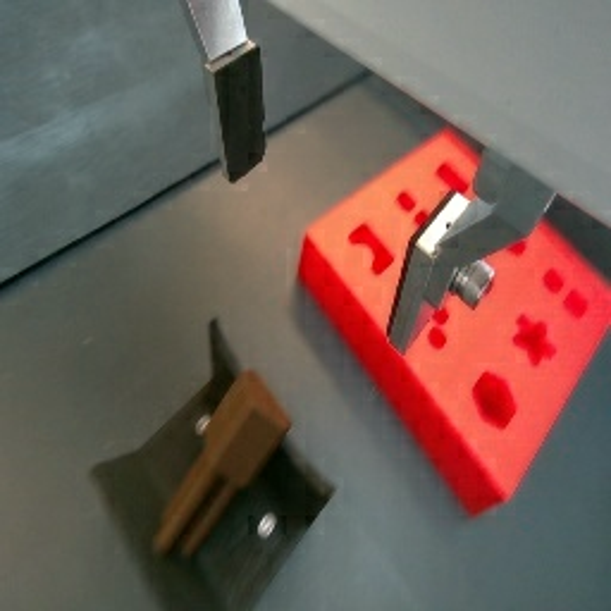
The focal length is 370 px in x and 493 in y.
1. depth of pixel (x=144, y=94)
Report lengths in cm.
Pixel (x=144, y=94) sits about 37.8 cm away.
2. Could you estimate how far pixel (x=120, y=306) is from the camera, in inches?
About 13.3 in.
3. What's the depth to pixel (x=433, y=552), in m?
That's 0.291 m.
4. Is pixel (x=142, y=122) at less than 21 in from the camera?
Yes.
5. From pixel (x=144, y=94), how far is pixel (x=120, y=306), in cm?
Looks like 16.8 cm.
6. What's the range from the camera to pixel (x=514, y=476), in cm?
27.4 cm.
